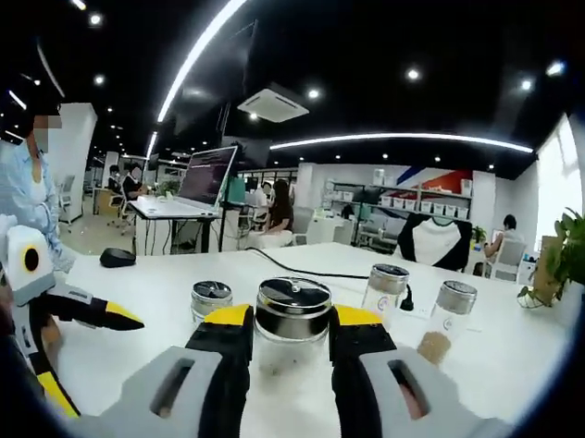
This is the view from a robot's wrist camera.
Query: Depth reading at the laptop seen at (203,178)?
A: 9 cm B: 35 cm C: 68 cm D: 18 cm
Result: C
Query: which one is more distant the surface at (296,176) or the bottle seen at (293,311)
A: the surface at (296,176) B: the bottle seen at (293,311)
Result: A
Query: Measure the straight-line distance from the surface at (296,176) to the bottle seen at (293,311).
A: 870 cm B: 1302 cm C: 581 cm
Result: C
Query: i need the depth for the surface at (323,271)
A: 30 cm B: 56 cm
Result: B
